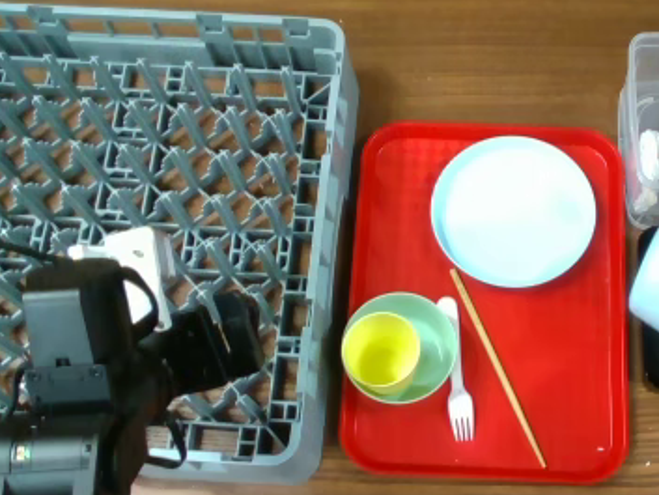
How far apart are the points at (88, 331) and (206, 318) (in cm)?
12.6
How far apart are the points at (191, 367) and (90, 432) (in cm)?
16.6
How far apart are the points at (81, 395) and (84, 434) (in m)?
0.050
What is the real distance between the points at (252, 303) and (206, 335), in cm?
8.5
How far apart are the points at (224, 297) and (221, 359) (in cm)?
4.8
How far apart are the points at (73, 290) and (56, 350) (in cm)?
4.0
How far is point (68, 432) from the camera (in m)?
0.484
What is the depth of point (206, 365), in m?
0.647
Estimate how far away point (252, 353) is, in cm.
66.2
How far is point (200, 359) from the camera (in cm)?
64.6
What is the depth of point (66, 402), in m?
0.527
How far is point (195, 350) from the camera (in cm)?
64.4
